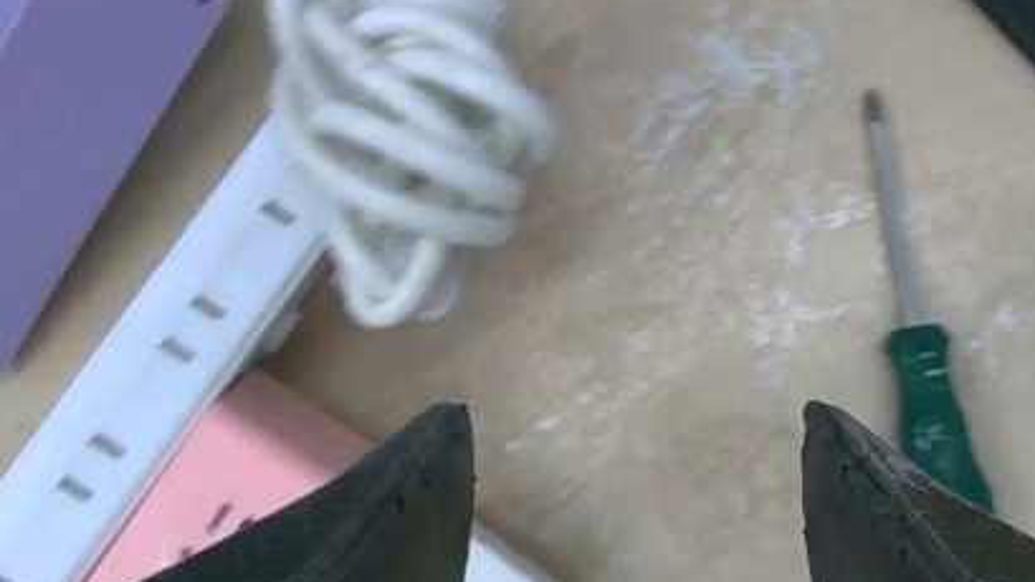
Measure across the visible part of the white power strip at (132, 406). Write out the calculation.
True size: about 3.0 cm
Opposite edges: (82, 368), (181, 442)
Apparent size = sqrt((181 - 82)^2 + (442 - 368)^2) = 124 px
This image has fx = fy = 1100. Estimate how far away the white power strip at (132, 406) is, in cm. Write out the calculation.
Depth = focal length * true size / apparent size = 1100 * 3.0 / 124 = 26.6 cm
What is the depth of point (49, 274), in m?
0.329
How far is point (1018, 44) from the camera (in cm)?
33.5
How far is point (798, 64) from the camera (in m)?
0.345
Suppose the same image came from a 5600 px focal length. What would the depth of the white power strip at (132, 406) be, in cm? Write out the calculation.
Depth = focal length * true size / apparent size = 5600 * 3.0 / 124 = 135.5 cm
